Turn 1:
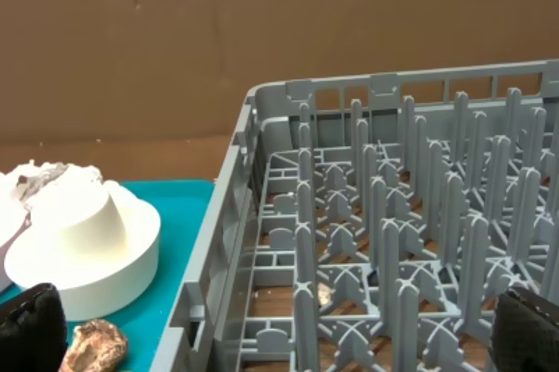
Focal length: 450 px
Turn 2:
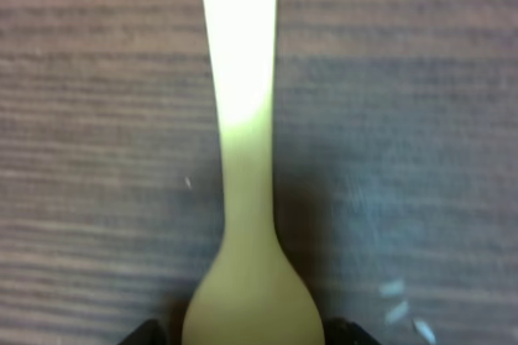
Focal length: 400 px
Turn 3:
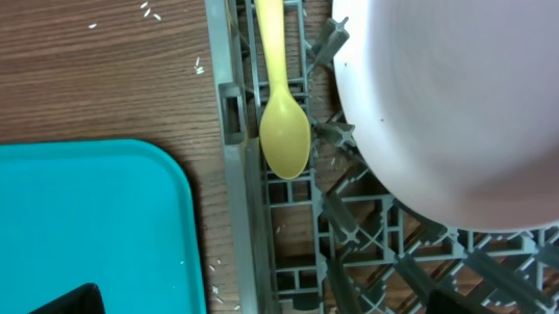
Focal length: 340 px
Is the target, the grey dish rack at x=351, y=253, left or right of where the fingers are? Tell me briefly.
Pretty sure it's right.

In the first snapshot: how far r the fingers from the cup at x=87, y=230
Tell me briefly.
27.3 cm, roughly.

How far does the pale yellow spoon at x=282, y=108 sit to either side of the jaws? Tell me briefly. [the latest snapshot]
It comes to 1.1 cm right.

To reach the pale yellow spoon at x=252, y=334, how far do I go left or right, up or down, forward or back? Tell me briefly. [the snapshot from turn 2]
0.1 cm right, 0.8 cm up and 0.6 cm back in the gripper frame.

